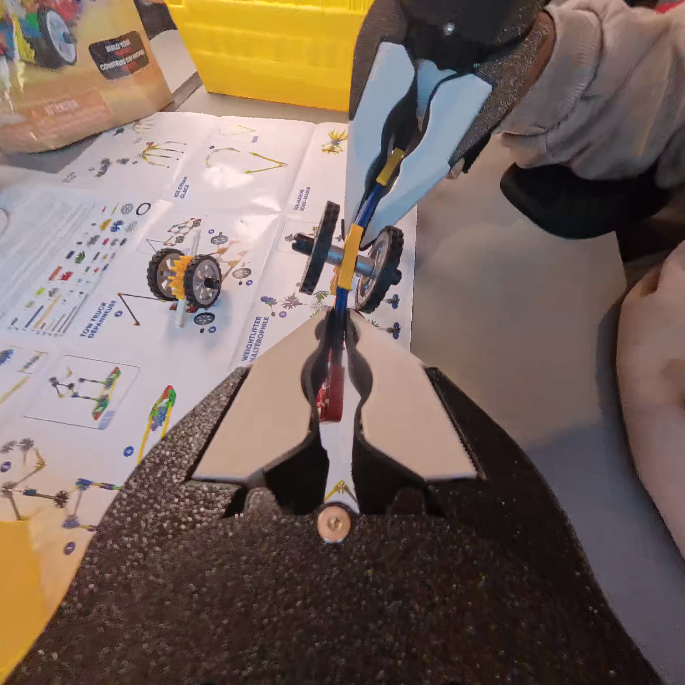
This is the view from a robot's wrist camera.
**Can you tell how far the red connector at x=330, y=392 is from the camera?**
About 12.5 centimetres

**Find the depth of the grey axle at x=365, y=261.**
About 14.2 centimetres

**Let me know the depth of pixel x=602, y=18.**
About 20.2 centimetres

**Okay, how far behind the instruction sheet at x=111, y=370 does the printed kit package at x=74, y=74 sit?**
About 11.0 centimetres

**Is the camera more than 60 centimetres away from pixel x=153, y=310?**
No

**Distance between the grey axle at x=365, y=261 and the red connector at x=330, y=392 please**
About 6.7 centimetres

**With pixel x=651, y=512 as zero, what's the depth of pixel x=613, y=330?**
About 6.0 centimetres

**Which is closer to the camera if you compare the blue rod at x=340, y=302 and pixel x=178, y=326?**
The blue rod at x=340, y=302

